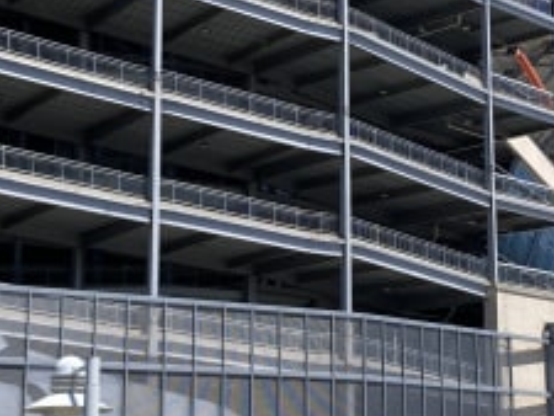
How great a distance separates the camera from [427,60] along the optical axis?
174 ft

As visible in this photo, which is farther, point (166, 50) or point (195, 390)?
point (166, 50)

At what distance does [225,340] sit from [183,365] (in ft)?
6.00

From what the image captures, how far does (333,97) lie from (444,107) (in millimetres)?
5115

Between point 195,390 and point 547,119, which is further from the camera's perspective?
point 547,119

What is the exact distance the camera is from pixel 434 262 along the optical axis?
50.4 meters

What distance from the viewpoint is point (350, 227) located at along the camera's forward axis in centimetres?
4732

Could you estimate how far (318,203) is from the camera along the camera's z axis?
2153 inches

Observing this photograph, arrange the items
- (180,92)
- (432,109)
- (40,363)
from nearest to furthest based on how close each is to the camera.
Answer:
(40,363) → (180,92) → (432,109)

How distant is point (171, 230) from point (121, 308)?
572 centimetres

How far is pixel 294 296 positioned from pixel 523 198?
10.9m

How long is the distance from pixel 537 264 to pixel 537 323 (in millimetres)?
11958

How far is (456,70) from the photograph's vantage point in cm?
5437

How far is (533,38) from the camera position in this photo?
5933 cm

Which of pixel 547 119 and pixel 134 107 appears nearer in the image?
pixel 134 107

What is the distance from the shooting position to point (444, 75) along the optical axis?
5248 cm

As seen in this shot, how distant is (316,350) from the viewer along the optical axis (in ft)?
144

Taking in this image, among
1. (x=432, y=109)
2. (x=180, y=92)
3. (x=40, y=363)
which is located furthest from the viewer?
(x=432, y=109)

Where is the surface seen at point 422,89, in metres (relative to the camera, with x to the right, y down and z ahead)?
(6.29, -5.10, 54.31)

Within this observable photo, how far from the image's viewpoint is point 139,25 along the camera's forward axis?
48.5m

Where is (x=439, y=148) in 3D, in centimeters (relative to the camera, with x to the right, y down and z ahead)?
(792, -287, 6106)

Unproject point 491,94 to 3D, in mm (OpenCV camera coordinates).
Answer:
(9231, -4876, 53928)

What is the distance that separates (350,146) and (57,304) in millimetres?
14076
